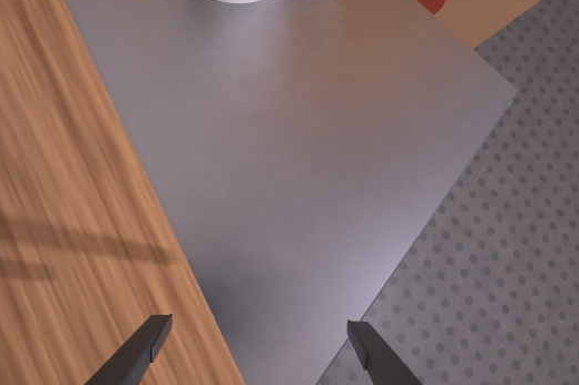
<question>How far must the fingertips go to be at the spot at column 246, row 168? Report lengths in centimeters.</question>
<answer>8 centimetres</answer>
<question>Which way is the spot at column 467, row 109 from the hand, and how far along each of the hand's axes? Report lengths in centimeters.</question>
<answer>right by 12 centimetres, up by 9 centimetres, forward by 9 centimetres</answer>
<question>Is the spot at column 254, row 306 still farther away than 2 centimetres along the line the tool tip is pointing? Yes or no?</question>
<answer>yes</answer>
